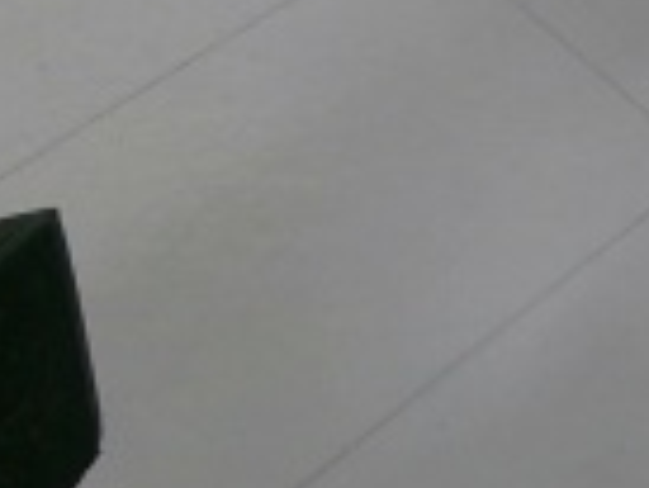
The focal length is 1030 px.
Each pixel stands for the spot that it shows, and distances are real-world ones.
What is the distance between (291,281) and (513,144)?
54 millimetres

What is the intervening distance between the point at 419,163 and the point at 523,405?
2.25 inches

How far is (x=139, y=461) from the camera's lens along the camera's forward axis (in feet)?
0.613

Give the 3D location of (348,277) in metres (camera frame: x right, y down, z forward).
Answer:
(0.005, 0.007, 0.201)

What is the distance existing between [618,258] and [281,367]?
0.223 feet

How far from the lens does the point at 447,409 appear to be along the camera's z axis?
0.184 metres

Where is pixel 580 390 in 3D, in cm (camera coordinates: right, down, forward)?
(4.7, 2.7, 18.2)

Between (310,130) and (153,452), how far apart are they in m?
0.074

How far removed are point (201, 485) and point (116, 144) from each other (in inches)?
3.06

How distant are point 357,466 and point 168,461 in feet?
0.110

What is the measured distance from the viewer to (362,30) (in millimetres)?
233

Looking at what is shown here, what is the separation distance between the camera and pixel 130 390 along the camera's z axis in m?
0.194

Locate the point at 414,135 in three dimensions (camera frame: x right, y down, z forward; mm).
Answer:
(19, -22, 217)

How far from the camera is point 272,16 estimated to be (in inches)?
9.39

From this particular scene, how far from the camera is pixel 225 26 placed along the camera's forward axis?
0.238 meters

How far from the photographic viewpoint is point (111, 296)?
0.205 meters

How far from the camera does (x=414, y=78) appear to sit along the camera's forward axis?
22.5 cm

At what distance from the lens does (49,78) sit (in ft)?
0.776
